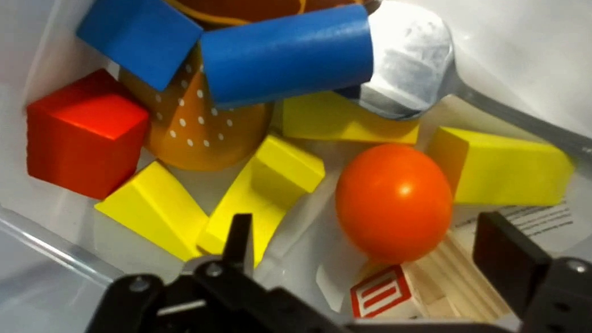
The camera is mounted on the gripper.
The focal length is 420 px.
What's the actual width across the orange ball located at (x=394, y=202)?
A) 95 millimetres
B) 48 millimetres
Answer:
B) 48 millimetres
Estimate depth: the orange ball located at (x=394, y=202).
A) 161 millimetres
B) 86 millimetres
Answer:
A) 161 millimetres
